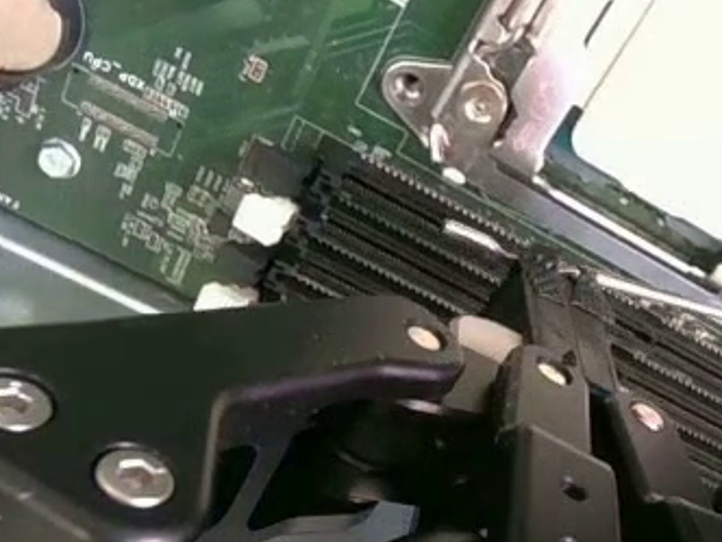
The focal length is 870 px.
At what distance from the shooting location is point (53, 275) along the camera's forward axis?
0.592 ft

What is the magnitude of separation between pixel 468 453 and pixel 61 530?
0.184ft

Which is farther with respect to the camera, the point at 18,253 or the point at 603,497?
the point at 18,253

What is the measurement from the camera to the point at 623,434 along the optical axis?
11.2 cm

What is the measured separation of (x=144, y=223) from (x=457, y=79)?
0.231ft

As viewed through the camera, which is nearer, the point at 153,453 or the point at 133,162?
the point at 153,453

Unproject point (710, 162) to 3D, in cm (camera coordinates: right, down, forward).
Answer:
(6.1, -1.9, 14.8)

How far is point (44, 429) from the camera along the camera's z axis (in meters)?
0.073

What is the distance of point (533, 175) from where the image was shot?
156 mm

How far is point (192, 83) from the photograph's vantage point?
16.7cm

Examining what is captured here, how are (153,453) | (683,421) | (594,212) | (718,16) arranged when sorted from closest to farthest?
(153,453) < (718,16) < (594,212) < (683,421)

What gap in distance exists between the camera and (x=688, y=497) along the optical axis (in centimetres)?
10.3

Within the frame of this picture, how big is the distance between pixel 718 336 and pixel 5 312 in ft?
0.454

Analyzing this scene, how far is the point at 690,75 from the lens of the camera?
14.2cm

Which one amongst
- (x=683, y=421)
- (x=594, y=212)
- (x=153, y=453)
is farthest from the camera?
(x=683, y=421)

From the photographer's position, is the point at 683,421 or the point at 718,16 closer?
the point at 718,16

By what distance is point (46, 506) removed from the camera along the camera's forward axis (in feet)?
0.217

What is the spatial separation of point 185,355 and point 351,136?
8.6cm

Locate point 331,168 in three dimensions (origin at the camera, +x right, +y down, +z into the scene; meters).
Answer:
(-0.005, -0.018, 0.158)

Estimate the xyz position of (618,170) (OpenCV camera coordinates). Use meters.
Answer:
(0.046, -0.018, 0.152)

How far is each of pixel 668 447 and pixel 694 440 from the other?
0.077 m

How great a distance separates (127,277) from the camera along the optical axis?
18.7cm

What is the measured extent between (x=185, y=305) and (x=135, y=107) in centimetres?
4.1
